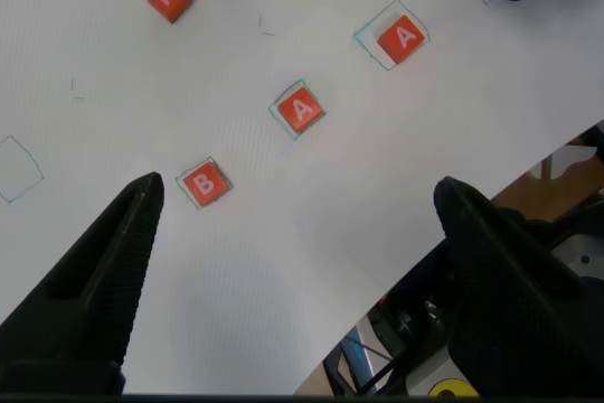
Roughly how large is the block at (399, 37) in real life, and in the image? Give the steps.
Real size ≈ 3.0 cm
Edges: (390, 28), (413, 51)
Size in pixels = sqrt((413 - 390)^2 + (51 - 28)^2) = 33 px
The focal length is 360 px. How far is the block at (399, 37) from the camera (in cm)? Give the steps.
Distance from the camera = focal length * real size / size in pixels = 360 * 3.0 / 33 = 32.7 cm
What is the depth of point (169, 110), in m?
0.337
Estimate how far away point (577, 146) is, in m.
1.035
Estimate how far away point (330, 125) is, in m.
0.343
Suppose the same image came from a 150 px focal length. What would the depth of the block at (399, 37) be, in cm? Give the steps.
Distance from the camera = focal length * real size / size in pixels = 150 * 3.0 / 33 = 13.6 cm
